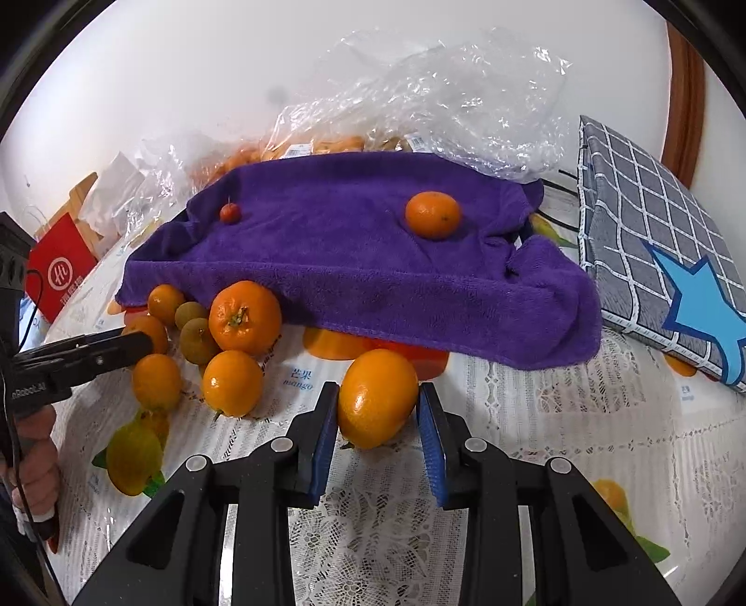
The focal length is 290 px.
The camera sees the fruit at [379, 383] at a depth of 10.5 centimeters.
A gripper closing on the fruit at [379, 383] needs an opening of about 2.9 centimeters.
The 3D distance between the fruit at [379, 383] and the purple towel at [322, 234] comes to 16.0 centimeters.
